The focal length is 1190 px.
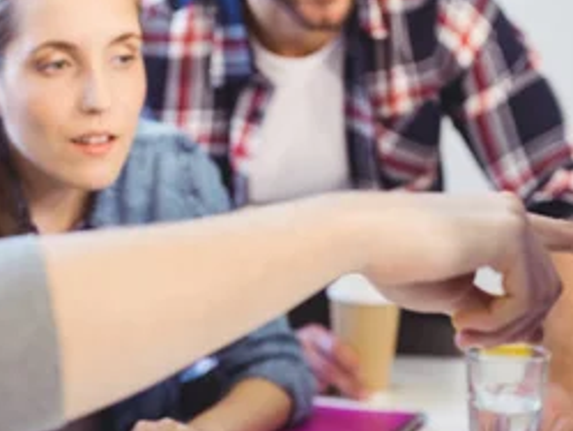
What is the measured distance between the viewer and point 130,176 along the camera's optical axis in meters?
1.63

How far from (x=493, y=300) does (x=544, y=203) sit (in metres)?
1.12

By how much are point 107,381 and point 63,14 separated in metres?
0.98

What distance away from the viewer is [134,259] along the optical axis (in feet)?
2.08

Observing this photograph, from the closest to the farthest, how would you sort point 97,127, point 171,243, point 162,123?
1. point 171,243
2. point 97,127
3. point 162,123

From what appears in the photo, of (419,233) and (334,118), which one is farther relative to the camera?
(334,118)

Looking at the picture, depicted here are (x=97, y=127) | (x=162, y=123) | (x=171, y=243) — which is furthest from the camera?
(x=162, y=123)

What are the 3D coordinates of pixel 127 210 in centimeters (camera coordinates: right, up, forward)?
(-21, 1, 160)

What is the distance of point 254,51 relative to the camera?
6.90 feet

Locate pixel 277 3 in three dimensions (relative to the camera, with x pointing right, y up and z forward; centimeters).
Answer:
(-2, 36, 206)

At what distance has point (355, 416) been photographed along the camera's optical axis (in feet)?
4.63

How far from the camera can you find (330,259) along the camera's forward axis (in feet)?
2.33

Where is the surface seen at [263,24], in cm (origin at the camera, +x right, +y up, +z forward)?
(-4, 34, 211)

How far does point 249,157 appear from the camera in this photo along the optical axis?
2.10 meters

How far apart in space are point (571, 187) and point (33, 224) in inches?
35.1

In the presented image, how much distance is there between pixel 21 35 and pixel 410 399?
0.68m

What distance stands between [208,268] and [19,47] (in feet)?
3.16

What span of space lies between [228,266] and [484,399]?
0.59 metres

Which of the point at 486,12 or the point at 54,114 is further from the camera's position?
the point at 486,12

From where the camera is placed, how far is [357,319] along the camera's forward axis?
4.95ft

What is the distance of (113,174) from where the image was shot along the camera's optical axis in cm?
155

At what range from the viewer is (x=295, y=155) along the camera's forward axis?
211 centimetres

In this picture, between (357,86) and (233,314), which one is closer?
(233,314)
